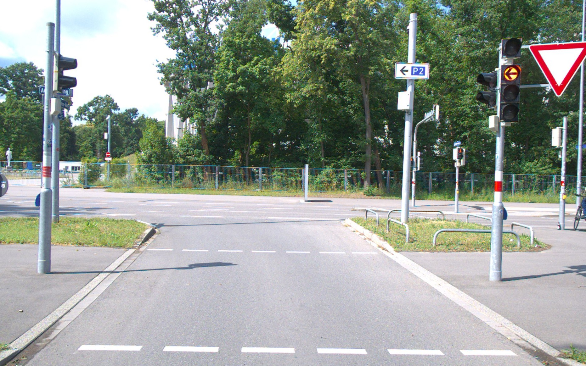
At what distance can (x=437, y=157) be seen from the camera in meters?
49.0

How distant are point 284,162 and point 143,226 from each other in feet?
107

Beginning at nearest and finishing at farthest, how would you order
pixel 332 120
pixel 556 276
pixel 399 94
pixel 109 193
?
pixel 556 276 → pixel 109 193 → pixel 399 94 → pixel 332 120

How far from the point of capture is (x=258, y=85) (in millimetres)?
40840

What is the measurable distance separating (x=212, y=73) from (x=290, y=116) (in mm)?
7628

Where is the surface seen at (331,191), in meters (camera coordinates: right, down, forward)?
(3.18, 0.67, 41.39)

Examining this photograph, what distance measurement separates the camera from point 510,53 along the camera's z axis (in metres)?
7.36

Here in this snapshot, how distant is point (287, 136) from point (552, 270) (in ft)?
152

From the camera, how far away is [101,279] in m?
7.28

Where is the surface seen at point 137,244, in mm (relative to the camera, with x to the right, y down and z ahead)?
(-3259, 1230, 10649)

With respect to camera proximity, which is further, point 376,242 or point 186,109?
point 186,109

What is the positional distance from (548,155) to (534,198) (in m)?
7.19

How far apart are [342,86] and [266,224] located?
94.6 ft

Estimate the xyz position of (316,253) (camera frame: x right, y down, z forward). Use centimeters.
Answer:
(47, 134, 1017)

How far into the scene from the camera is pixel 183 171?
42.9 metres

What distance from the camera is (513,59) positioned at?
745 cm

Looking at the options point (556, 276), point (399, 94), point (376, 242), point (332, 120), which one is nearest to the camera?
point (556, 276)

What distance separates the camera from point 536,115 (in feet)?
151

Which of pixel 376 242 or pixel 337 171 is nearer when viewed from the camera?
pixel 376 242

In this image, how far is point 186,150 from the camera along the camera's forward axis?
1709 inches

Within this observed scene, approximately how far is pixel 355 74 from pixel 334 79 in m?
5.53

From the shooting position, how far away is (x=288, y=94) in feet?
138

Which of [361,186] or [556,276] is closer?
[556,276]
